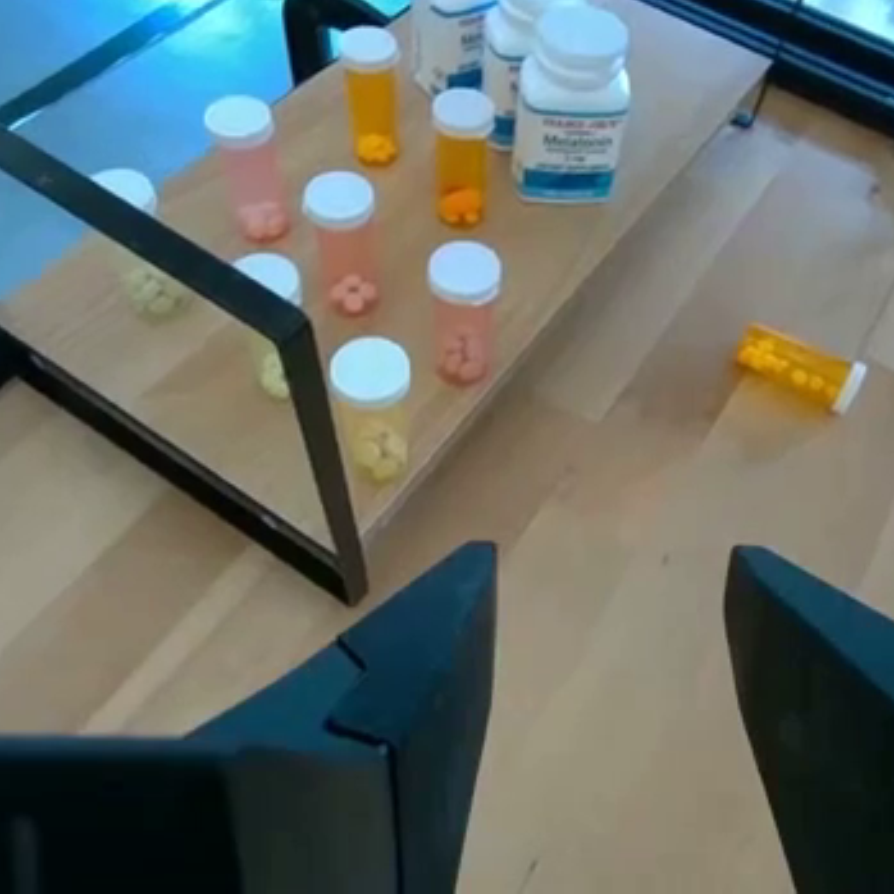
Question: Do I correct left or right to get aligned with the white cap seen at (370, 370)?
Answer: Left

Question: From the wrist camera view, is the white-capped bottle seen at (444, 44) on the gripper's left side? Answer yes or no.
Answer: Yes

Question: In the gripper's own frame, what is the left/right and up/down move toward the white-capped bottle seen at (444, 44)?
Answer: Left 6.0 centimetres; up 10.2 centimetres

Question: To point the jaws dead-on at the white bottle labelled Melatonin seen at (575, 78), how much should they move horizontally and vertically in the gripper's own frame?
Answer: Right 0.5 centimetres; up 8.2 centimetres

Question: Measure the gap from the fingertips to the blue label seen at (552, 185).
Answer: 34.3 centimetres

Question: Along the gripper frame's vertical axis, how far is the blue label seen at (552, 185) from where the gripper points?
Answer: Up 3.3 centimetres

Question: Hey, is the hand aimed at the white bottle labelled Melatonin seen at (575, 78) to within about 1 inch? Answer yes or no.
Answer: No

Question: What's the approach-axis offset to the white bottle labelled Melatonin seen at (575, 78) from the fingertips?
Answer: 31.7 centimetres

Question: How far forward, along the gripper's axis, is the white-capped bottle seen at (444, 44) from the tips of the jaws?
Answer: 37.3 centimetres

